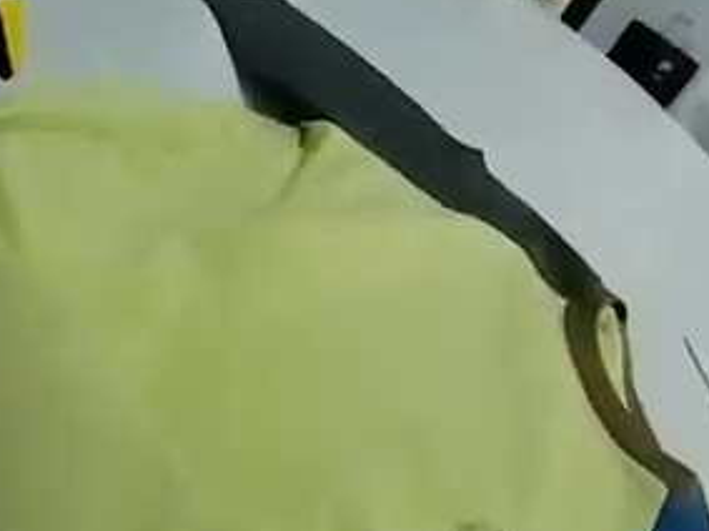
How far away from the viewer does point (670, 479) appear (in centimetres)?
18.0

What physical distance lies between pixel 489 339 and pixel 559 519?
0.08 m

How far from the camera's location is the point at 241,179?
235 millimetres

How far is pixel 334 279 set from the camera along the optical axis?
19.7cm

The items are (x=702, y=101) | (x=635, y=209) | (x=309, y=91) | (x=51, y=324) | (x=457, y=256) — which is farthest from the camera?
(x=702, y=101)

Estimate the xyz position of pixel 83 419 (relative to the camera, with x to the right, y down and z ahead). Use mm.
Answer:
(-73, 37, 125)

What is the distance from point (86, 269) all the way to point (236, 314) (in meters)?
0.05

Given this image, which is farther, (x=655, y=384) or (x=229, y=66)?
(x=229, y=66)

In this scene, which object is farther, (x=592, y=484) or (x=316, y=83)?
(x=316, y=83)

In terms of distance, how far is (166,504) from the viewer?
0.12 m

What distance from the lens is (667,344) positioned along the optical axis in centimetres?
28.2

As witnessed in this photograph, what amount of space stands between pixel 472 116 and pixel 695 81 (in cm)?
235.3

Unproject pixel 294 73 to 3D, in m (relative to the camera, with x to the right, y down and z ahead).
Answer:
(-0.041, -0.134, 0.348)

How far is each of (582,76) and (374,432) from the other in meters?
0.78

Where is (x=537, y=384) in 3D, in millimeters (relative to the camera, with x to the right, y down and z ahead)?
(73, 45, 197)

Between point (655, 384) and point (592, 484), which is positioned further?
point (655, 384)

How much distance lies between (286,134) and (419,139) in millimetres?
94

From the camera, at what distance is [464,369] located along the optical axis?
190 mm

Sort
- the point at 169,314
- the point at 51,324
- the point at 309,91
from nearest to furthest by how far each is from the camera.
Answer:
the point at 51,324, the point at 169,314, the point at 309,91

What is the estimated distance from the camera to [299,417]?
153 mm

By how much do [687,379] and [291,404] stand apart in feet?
0.81

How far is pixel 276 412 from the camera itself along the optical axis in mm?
152

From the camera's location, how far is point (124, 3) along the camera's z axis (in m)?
0.40
